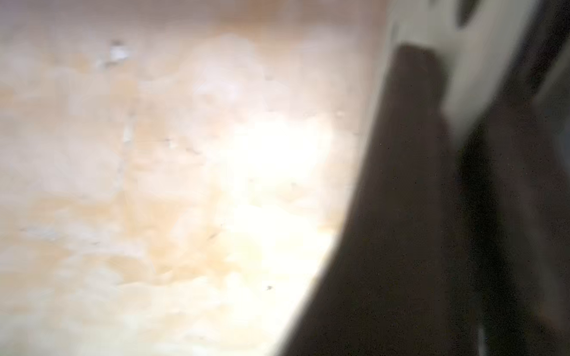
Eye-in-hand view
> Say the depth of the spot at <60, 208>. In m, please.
0.196 m.
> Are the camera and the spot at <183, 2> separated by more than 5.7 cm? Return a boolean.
True
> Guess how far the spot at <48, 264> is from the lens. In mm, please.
218 mm.
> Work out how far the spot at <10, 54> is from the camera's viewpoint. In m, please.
0.160 m.
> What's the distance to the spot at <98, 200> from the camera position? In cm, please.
19.3 cm.
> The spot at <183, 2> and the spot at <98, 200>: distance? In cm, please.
12.0 cm.
